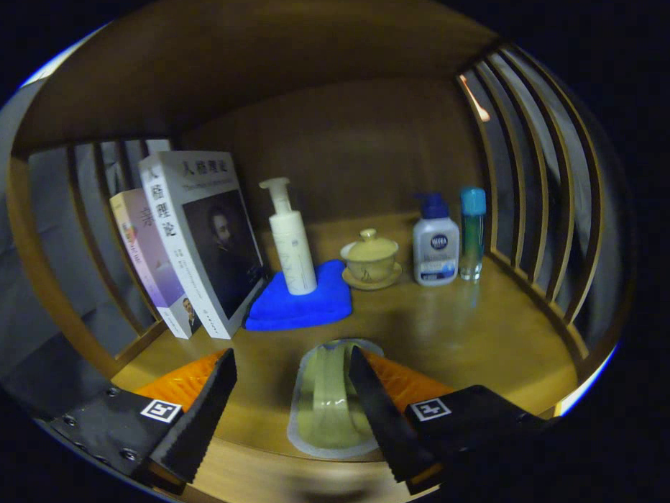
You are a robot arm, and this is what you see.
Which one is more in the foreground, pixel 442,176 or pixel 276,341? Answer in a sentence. Pixel 276,341 is closest.
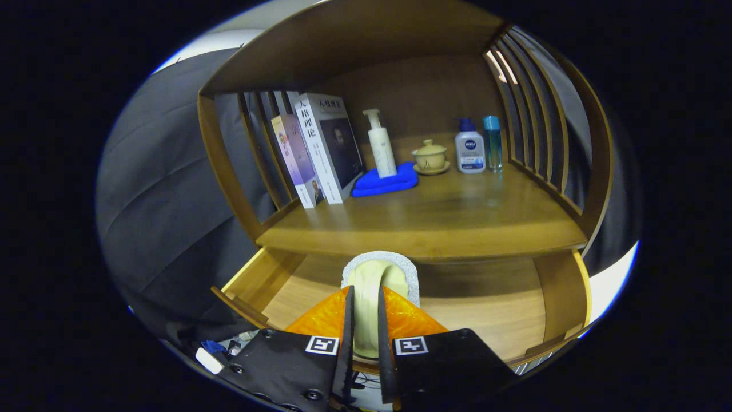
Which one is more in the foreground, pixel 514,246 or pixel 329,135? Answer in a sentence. Pixel 514,246 is closest.
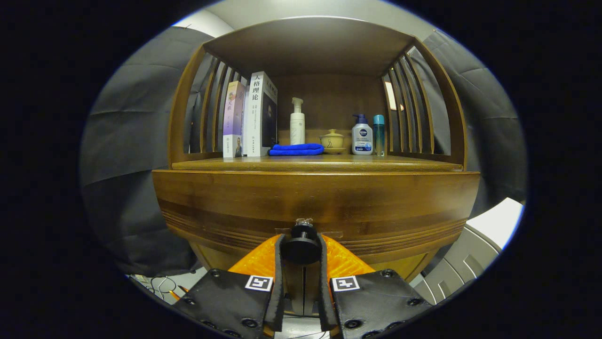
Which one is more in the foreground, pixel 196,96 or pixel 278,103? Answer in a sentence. Pixel 278,103 is closest.
